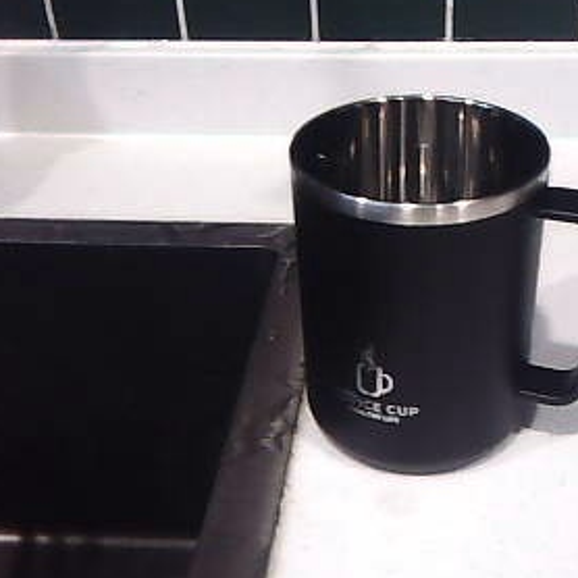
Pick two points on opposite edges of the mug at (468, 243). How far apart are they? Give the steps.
True size ~ 12.6 cm
Edges: (458, 98), (484, 452)
Size in the image = sqrt((484 - 458)**2 + (452 - 98)**2) = 355 px
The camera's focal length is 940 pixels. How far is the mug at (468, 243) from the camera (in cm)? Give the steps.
Depth = focal length * true size / size in the image = 940 * 12.6 / 355 = 33.4 cm
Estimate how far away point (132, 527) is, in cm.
56.6
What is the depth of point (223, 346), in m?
0.49
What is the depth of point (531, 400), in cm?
33.7
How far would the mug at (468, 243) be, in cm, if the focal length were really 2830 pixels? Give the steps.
Depth = focal length * true size / size in the image = 2830 * 12.6 / 355 = 100.4 cm
